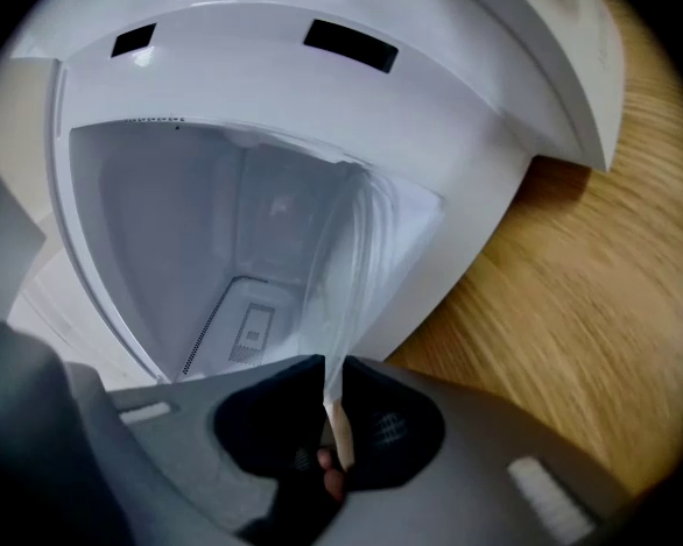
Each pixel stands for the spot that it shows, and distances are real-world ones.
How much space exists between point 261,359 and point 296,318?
0.351 feet

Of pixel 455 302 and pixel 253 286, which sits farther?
pixel 253 286

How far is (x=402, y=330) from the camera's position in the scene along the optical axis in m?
0.091

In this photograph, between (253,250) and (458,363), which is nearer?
(458,363)

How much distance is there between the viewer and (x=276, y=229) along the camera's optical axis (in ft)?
1.035

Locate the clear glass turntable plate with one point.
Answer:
(354,263)

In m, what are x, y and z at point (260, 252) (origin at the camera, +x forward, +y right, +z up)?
(0.346, -0.170, 0.044)

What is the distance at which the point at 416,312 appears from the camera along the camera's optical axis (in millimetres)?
84

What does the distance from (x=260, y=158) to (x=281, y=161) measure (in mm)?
34

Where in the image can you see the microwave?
(462,164)

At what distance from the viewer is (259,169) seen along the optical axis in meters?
0.238

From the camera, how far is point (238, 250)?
334 mm

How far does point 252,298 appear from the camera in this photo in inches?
14.13

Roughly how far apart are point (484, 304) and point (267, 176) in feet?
1.015

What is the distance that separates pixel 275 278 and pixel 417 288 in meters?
0.372

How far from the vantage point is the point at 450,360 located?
0.084 metres

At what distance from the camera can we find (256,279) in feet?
1.269

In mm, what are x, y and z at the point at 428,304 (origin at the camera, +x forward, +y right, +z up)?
(80, 42, -15)
